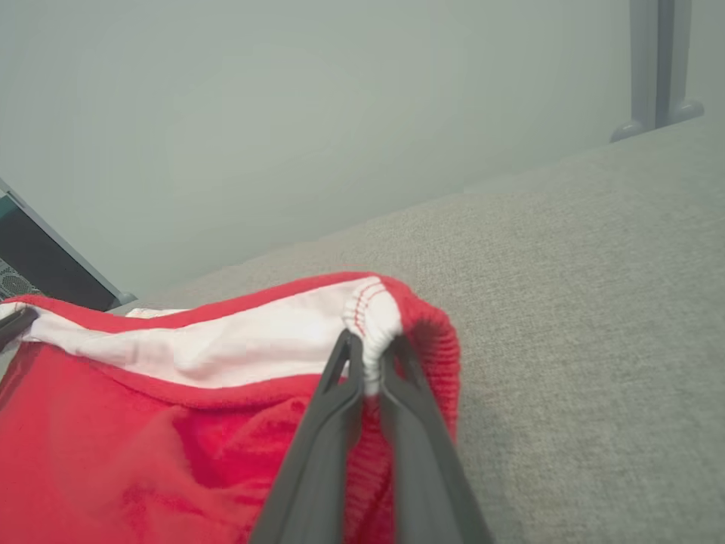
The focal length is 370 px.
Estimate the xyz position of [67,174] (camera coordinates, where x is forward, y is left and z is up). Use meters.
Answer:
(0.574, 0.462, 0.153)

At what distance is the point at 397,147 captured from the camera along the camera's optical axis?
509mm

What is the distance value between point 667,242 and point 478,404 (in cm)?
10.8

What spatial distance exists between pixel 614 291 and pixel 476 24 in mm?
393

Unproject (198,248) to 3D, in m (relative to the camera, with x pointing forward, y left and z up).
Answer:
(0.649, 0.284, 0.040)

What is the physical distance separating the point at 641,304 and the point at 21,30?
2.290 ft

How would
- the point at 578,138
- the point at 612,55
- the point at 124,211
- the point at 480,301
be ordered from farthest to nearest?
the point at 124,211 > the point at 578,138 > the point at 612,55 > the point at 480,301

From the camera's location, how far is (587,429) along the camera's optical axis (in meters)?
0.111

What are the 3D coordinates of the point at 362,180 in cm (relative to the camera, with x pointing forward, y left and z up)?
(54.4, -0.1, 13.4)

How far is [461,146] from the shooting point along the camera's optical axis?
49.8cm

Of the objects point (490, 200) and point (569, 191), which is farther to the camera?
point (490, 200)

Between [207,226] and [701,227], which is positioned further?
[207,226]

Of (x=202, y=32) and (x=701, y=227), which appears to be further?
(x=202, y=32)

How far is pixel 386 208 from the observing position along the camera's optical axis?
1.864 feet

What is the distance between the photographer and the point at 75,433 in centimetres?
17.7

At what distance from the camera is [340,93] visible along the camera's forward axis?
47.3 centimetres

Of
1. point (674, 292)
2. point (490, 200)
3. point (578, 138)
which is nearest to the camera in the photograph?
point (674, 292)

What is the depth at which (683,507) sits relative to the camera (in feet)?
0.288

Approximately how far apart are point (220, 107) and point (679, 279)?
1.720 feet

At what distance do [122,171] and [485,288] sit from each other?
0.600 meters

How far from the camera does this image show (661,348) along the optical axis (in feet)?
0.393

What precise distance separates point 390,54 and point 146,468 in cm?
46.4

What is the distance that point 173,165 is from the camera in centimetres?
55.4
